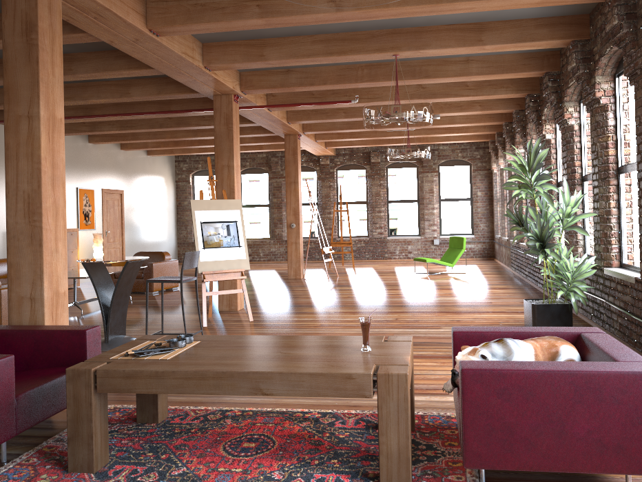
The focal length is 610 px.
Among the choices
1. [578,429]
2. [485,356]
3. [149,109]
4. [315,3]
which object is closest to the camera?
[578,429]

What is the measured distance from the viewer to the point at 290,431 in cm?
371

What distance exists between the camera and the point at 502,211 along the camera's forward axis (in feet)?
49.5

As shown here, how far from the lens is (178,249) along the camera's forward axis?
61.1 feet

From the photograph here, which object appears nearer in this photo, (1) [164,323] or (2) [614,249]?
(2) [614,249]

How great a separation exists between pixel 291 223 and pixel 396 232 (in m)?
5.39

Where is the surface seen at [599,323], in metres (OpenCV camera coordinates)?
(3.02, 0.89, 6.63)

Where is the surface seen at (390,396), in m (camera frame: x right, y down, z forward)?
(0.33, 0.73, 2.90)

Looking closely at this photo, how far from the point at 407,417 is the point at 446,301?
6350 mm

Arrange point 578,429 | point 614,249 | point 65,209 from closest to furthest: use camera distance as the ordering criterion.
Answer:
1. point 578,429
2. point 65,209
3. point 614,249

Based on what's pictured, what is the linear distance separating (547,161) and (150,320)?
6.26 metres

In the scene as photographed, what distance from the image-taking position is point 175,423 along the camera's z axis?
3915mm

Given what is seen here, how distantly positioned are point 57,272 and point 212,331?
290 cm

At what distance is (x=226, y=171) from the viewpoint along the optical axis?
8.66m

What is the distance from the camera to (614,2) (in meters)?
4.99

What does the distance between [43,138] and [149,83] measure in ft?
15.6

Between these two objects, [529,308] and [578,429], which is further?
[529,308]

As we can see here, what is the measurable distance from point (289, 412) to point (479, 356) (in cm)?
149

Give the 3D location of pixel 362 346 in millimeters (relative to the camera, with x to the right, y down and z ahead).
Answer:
(230, 579, 3390)

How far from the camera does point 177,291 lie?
11429mm

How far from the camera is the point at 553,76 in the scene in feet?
25.8

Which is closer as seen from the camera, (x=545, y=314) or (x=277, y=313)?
(x=545, y=314)

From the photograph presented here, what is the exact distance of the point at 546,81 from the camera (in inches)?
310
